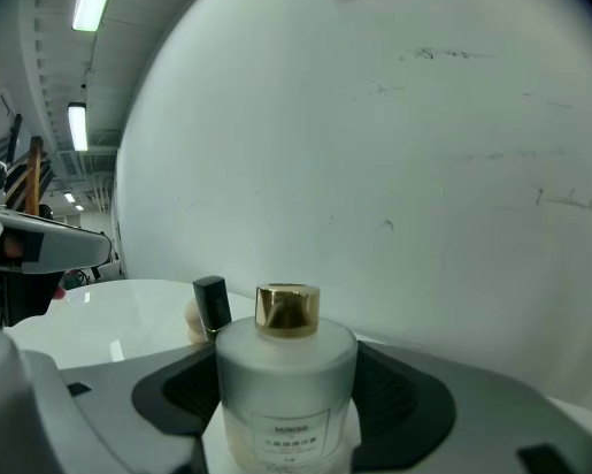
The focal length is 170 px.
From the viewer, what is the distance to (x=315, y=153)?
197mm

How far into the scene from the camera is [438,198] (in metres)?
0.14

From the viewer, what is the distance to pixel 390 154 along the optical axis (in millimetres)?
154

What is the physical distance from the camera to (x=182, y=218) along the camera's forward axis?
0.42m

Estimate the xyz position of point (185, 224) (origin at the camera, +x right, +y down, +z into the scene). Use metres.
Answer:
(-0.287, -0.036, 0.407)

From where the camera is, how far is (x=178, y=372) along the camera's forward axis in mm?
52

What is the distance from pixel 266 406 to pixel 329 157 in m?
0.22

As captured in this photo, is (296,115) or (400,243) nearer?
(400,243)

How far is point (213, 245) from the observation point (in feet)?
1.10

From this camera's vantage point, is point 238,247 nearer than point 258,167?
No

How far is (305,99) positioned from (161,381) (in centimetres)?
28.5

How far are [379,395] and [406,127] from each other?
0.21 m

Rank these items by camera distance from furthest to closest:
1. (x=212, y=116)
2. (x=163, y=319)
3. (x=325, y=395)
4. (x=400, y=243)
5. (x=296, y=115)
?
(x=212, y=116), (x=163, y=319), (x=296, y=115), (x=400, y=243), (x=325, y=395)

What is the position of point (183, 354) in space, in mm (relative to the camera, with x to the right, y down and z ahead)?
(-57, 59, 67)

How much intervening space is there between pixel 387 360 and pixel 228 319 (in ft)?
0.36

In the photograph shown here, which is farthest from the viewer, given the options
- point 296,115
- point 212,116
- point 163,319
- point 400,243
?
point 212,116

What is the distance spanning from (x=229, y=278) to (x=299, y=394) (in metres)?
0.29

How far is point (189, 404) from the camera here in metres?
0.05

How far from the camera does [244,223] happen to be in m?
0.28

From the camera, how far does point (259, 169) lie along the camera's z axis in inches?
9.73

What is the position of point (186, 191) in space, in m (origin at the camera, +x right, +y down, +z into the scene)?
(-0.272, -0.119, 0.389)

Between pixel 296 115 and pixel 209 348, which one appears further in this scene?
pixel 296 115

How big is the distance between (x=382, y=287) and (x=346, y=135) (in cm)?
16.6
